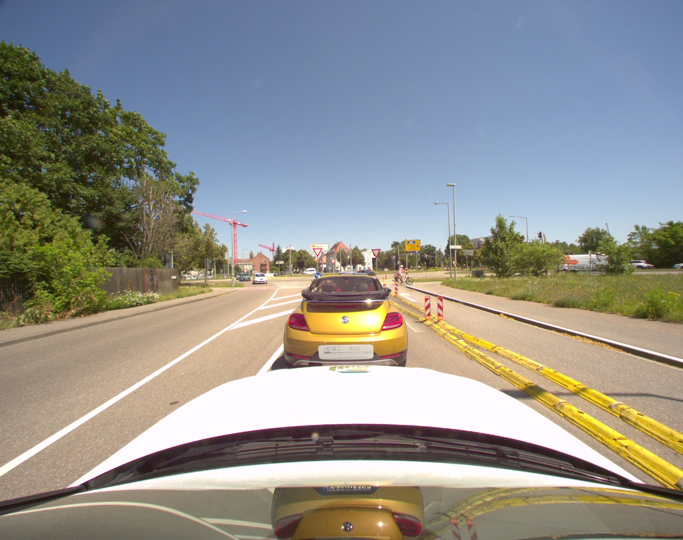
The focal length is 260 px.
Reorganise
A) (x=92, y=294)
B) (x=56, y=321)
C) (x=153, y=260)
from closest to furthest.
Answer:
(x=56, y=321), (x=92, y=294), (x=153, y=260)

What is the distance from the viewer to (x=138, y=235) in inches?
714

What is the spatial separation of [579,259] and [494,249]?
16.7 metres

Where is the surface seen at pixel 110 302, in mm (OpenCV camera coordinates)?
(-10831, 1518, 11752)

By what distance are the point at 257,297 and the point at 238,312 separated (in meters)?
6.37

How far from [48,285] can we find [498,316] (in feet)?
53.3

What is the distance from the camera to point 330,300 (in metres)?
3.75

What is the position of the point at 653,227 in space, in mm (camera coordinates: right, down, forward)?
(53535, -6972, 44519)

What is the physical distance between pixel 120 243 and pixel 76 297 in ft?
31.5

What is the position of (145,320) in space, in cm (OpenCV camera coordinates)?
(-745, 189, 946)

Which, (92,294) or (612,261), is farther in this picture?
(612,261)

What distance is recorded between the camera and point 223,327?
7.36m

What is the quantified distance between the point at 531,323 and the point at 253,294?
17.3 metres

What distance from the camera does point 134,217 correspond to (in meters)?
16.5

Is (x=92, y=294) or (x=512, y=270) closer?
(x=92, y=294)

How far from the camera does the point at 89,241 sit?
12.4m

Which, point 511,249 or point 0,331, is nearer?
point 0,331

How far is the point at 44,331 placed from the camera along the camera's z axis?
24.8ft

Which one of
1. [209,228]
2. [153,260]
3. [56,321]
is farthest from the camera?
[209,228]

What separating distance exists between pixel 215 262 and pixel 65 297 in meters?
28.3

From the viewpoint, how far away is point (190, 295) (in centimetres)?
1844

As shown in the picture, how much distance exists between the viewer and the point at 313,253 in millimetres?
21205

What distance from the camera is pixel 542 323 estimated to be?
6.56 m
